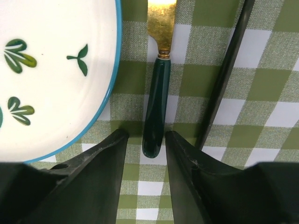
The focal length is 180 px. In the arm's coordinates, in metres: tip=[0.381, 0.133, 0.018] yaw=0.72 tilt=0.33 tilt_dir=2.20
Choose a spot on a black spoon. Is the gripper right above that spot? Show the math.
Black spoon: at (224, 77)
Going straight down, the gripper lands at: (145, 133)
Gap right in the image: about 0.053 m
Gap up in the image: about 0.050 m
Image right, in the arm's axes = (cos(yaw), sin(yaw)) = (cos(0.72), sin(0.72)) = (0.752, 0.659)
Image up, in the arm's axes = (-sin(yaw), cos(yaw)) = (-0.659, 0.752)
Move = gap right * image right + gap up * image up = 0.053 * (0.752, 0.659) + 0.050 * (-0.659, 0.752) = (0.007, 0.073) m
Goal = tip + move = (0.381, 0.133) + (0.007, 0.073) = (0.388, 0.206) m
Distance to move = sqrt(0.007^2 + 0.073^2) = 0.073 m
Lined up (within 0.02 m)? 0.073 >= 0.02, so no
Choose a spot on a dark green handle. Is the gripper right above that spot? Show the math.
Dark green handle: at (156, 100)
Going straight down, the gripper lands at: (145, 133)
Gap right in the image: about 0.008 m
Gap up in the image: about 0.034 m
Image right, in the arm's axes = (cos(yaw), sin(yaw)) = (cos(0.72), sin(0.72)) = (0.752, 0.659)
Image up, in the arm's axes = (-sin(yaw), cos(yaw)) = (-0.659, 0.752)
Move = gap right * image right + gap up * image up = 0.008 * (0.752, 0.659) + 0.034 * (-0.659, 0.752) = (-0.016, 0.031) m
Goal = tip + move = (0.381, 0.133) + (-0.016, 0.031) = (0.365, 0.164) m
Distance to move = sqrt((-0.016)^2 + 0.031^2) = 0.035 m
Lined up (within 0.02 m)? 0.035 >= 0.02, so no
